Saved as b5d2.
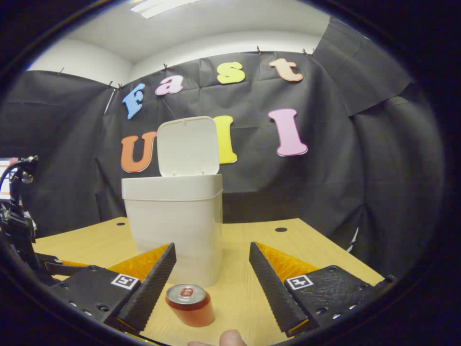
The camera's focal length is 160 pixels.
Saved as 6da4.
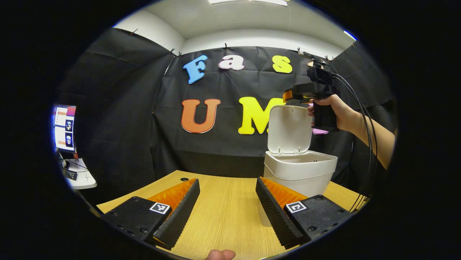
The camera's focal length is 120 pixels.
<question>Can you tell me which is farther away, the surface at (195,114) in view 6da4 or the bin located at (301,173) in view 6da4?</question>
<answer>the surface at (195,114) in view 6da4</answer>
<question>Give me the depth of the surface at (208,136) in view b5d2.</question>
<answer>about 426 mm</answer>
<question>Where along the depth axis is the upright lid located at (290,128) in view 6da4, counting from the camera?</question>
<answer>about 390 mm</answer>
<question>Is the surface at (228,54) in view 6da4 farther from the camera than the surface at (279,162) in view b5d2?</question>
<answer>yep</answer>
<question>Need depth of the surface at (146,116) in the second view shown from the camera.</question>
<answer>about 727 mm</answer>
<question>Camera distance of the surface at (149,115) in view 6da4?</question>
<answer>about 755 mm</answer>
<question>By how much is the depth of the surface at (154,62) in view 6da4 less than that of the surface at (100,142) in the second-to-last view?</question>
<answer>197 mm</answer>
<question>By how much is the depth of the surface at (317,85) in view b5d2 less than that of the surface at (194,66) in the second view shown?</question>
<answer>216 mm</answer>
